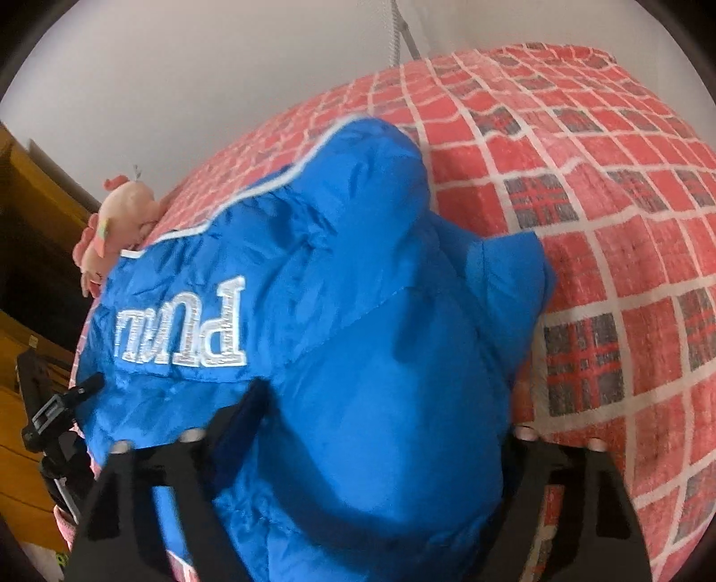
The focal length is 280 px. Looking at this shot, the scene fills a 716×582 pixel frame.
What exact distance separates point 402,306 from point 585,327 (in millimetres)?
99

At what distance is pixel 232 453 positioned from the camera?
0.238 feet

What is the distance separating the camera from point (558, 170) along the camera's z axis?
133 mm

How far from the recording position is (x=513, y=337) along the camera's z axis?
0.085 metres

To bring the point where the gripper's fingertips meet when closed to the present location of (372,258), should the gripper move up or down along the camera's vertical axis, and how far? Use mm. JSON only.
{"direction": "up", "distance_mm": 52}

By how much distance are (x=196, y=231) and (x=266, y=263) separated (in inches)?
4.92

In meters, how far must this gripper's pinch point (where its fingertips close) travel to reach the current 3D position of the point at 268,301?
0.058

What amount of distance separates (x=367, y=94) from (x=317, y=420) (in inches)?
16.08

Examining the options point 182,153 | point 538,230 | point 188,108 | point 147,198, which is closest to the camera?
point 538,230

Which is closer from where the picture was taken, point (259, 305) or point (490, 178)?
point (259, 305)

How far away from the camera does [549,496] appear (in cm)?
7.2

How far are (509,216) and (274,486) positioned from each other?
0.172 metres

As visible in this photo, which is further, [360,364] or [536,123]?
[536,123]

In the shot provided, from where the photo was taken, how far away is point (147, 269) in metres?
0.214

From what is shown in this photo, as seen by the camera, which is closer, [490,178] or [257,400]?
[257,400]

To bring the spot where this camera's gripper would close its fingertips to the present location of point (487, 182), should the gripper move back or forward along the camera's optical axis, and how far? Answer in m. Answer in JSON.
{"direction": "forward", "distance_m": 0.025}

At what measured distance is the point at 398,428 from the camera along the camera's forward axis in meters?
0.058

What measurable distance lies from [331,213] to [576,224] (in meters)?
0.139

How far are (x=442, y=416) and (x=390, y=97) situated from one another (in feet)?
1.174

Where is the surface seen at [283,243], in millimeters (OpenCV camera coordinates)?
(-41, -33, 146)

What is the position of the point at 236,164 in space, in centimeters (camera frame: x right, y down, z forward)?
(-19.7, -23.0, 38.0)

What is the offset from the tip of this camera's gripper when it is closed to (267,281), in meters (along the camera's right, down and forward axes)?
(-0.047, -0.048, 0.006)

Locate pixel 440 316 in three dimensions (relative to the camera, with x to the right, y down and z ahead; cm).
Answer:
(2.4, 0.4, 7.5)

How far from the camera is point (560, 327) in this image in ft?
0.337

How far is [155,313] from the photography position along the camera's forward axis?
17.8cm

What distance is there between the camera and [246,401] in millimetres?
85

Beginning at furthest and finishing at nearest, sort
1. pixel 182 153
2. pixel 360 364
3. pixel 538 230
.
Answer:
pixel 182 153 → pixel 538 230 → pixel 360 364
